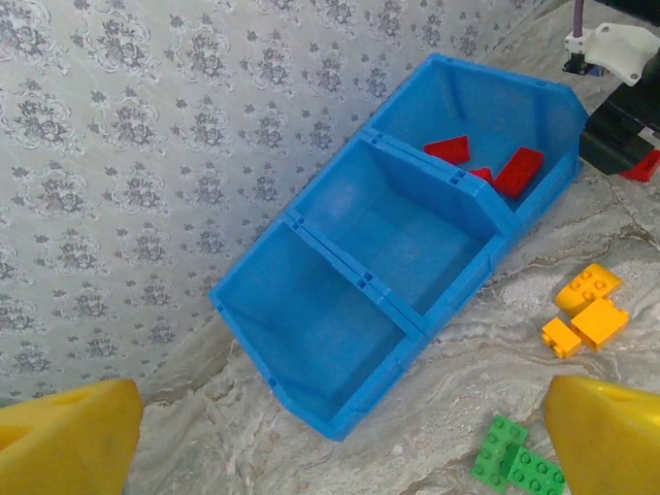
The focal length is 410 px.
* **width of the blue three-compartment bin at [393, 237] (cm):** 25.1
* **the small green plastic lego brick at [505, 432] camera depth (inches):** 15.4
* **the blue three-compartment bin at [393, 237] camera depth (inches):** 22.9
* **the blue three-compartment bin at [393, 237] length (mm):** 454
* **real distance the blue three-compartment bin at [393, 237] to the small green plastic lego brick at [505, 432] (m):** 0.284
